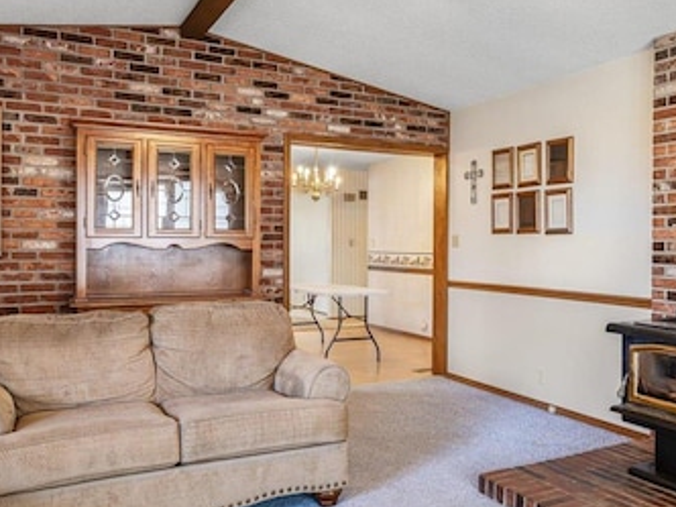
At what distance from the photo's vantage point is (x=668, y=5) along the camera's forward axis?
130 inches

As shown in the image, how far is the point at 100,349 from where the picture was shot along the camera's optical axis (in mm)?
3335

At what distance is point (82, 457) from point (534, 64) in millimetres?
3484

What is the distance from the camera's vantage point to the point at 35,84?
453 cm

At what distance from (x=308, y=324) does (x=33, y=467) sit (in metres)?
6.60

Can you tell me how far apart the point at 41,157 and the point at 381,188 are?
203 inches

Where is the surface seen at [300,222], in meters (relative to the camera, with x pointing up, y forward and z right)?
(0.46, 10.38, -0.53)

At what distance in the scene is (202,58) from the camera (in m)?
4.93

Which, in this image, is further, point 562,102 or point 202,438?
point 562,102

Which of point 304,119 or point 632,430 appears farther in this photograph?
point 304,119

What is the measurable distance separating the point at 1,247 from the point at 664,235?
13.1 ft

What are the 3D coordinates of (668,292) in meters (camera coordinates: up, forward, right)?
(-0.22, 3.62, 1.85)

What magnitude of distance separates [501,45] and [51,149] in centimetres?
295

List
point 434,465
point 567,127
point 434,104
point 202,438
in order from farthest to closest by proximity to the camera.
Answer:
1. point 434,104
2. point 567,127
3. point 434,465
4. point 202,438

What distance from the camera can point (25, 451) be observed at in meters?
2.59

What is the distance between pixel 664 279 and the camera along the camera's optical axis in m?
3.64

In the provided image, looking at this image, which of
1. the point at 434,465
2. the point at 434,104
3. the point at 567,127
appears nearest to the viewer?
the point at 434,465

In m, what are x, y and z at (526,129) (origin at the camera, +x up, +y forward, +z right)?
(0.90, 4.83, 1.38)

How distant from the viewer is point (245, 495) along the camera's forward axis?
2911mm

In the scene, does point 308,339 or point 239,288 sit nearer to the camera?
point 239,288

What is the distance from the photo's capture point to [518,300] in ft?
16.2

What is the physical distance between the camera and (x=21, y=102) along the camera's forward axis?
450 centimetres

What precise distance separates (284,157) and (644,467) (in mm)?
3237
